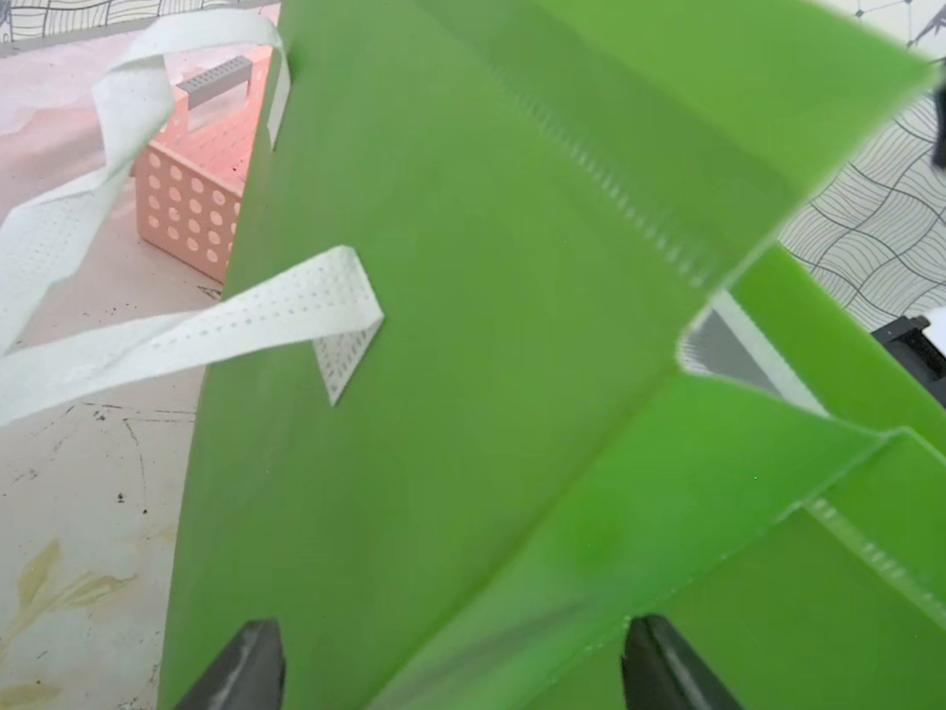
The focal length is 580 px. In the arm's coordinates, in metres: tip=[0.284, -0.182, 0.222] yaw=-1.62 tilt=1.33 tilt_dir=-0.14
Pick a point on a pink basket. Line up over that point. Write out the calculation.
Pink basket: pixel (191, 172)
Spot straight below the gripper: (454, 650)
Offset right in the image ≈ -0.125 m
Offset up in the image ≈ 0.281 m
Image right, in the arm's axes = (cos(yaw), sin(yaw)) = (cos(-1.62), sin(-1.62)) = (-0.049, -0.999)
Image up, in the arm's axes = (-sin(yaw), cos(yaw)) = (0.999, -0.049)
Move = offset right · image right + offset up · image up = -0.125 · (-0.049, -0.999) + 0.281 · (0.999, -0.049) = (0.287, 0.111) m
New position = tip + move = (0.284, -0.182) + (0.287, 0.111) = (0.571, -0.071) m
Distance to move = √(0.287² + 0.111²) = 0.308 m
Lined up already (within 0.02 m)? 0.308 ≥ 0.02, so no
